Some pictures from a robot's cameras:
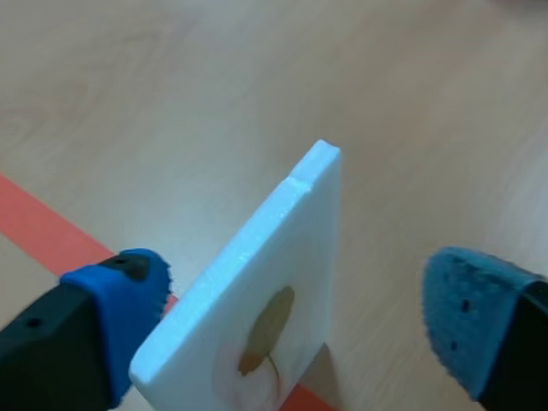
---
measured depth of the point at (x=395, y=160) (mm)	202
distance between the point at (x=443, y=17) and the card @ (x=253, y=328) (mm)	226
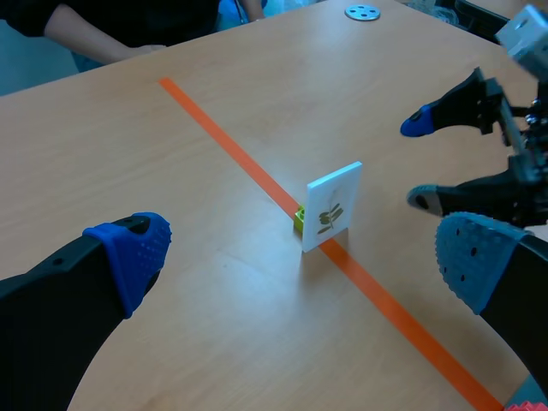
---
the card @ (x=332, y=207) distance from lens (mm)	317
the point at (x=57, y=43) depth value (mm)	779
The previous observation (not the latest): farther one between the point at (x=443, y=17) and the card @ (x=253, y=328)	point at (x=443, y=17)
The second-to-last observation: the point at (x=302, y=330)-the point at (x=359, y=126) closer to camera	point at (x=302, y=330)
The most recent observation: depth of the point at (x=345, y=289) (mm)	320
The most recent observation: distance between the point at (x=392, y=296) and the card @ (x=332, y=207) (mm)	102
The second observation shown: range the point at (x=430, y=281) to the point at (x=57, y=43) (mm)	925
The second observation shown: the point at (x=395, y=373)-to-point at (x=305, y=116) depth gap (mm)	198
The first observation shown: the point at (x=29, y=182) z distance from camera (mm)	195
